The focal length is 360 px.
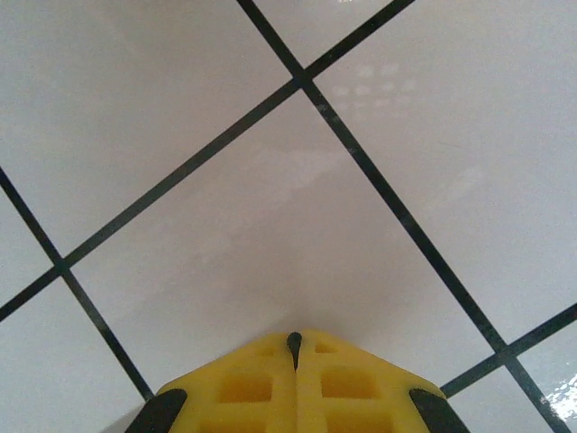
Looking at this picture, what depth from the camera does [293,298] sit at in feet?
0.36

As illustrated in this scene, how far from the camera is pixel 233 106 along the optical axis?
0.11 metres

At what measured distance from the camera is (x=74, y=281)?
118 millimetres

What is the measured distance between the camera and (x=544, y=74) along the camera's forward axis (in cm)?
9.8

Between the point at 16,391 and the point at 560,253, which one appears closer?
the point at 560,253

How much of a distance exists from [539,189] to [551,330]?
40 millimetres

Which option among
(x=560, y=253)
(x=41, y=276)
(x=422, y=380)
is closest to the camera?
(x=422, y=380)

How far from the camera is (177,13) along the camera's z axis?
0.362 feet

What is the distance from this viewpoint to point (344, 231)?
4.18 inches

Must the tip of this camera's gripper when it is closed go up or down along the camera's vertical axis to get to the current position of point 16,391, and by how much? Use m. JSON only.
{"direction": "down", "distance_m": 0.025}

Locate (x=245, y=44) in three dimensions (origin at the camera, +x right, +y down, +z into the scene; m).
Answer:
(-0.013, -0.054, 0.108)

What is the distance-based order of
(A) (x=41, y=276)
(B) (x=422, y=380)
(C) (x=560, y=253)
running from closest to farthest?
(B) (x=422, y=380) < (C) (x=560, y=253) < (A) (x=41, y=276)

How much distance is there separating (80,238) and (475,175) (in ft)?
0.41

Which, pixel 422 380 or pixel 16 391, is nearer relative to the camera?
pixel 422 380

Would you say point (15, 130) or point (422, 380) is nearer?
point (422, 380)

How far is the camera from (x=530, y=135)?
99 mm

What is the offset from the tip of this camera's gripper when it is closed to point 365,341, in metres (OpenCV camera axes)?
(0.021, 0.002, 0.013)

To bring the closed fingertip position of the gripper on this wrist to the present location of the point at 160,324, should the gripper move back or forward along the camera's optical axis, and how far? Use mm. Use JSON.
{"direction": "forward", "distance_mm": 21}

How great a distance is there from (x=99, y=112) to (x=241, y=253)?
65 mm

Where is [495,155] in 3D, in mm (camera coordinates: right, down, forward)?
(59, -18, 100)

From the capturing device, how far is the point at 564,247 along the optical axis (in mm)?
99

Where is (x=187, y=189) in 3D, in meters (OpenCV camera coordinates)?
(-0.032, -0.010, 0.112)

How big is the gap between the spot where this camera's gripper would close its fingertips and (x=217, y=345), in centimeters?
3.1

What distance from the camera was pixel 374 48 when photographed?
0.340ft

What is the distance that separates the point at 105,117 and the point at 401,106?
0.09 meters

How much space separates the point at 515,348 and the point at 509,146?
58 mm

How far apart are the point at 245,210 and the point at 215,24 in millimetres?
58
